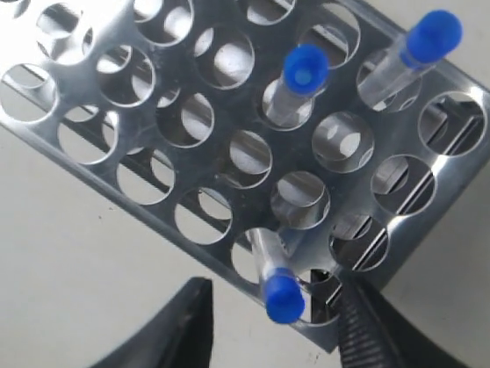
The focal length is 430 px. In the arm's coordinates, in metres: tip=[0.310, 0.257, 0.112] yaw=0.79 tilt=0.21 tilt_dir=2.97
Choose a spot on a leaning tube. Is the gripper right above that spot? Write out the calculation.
Leaning tube: at (274, 264)
Spot straight below the gripper: (279, 301)
Offset right in the image ≈ -0.003 m
Offset up in the image ≈ 0.006 m
Image right, in the arm's axes = (cos(yaw), sin(yaw)) = (cos(0.79), sin(0.79)) = (0.704, 0.710)
Image up, in the arm's axes = (-sin(yaw), cos(yaw)) = (-0.710, 0.704)
Move = offset right × image right + offset up × image up = -0.003 × (0.704, 0.710) + 0.006 × (-0.710, 0.704) = (-0.006, 0.002) m
Goal = tip + move = (0.310, 0.257) + (-0.006, 0.002) = (0.304, 0.259) m
Length of the move = √((-0.006)² + 0.002²) = 0.006 m
Lined up (within 0.02 m)? 0.006 < 0.02, so yes
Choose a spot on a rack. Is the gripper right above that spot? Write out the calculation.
Rack: at (106, 168)
Spot straight below the gripper: (279, 301)
Offset right in the image ≈ -0.068 m
Offset up in the image ≈ 0.031 m
Image right, in the arm's axes = (cos(yaw), sin(yaw)) = (cos(0.79), sin(0.79)) = (0.704, 0.710)
Image up, in the arm's axes = (-sin(yaw), cos(yaw)) = (-0.710, 0.704)
Move = offset right × image right + offset up × image up = -0.068 × (0.704, 0.710) + 0.031 × (-0.710, 0.704) = (-0.070, -0.026) m
Goal = tip + move = (0.310, 0.257) + (-0.070, -0.026) = (0.240, 0.231) m
Length of the move = √((-0.070)² + (-0.026)²) = 0.075 m
Lined up (within 0.02 m)? 0.075 ≥ 0.02, so no
